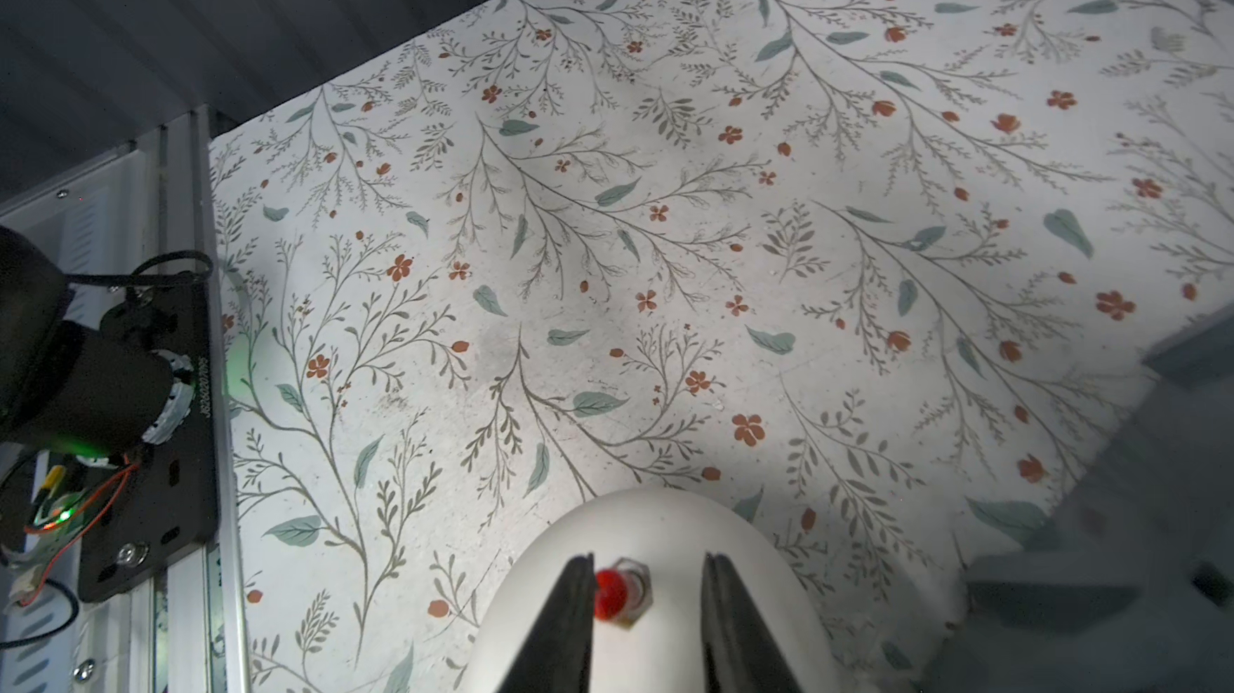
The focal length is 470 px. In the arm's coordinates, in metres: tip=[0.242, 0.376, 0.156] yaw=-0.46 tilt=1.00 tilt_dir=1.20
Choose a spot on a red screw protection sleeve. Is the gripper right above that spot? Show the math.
Red screw protection sleeve: pixel (612, 592)
Going straight down, the gripper lands at: (671, 589)
Offset right in the picture ≈ -0.012 m
Offset up in the picture ≈ 0.000 m
Picture right, in the arm's axes = (cos(yaw), sin(yaw)) = (cos(-0.46), sin(-0.46)) = (0.896, -0.444)
Picture up, in the arm's axes = (-sin(yaw), cos(yaw)) = (0.444, 0.896)
Move = offset right × picture right + offset up × picture up = -0.012 × (0.896, -0.444) + 0.000 × (0.444, 0.896) = (-0.011, 0.005) m
New position = tip + move = (0.242, 0.376) + (-0.011, 0.005) = (0.231, 0.381) m
Length of the move = √((-0.011)² + 0.005²) = 0.012 m
Lined up (within 0.02 m)? 0.012 < 0.02, so yes
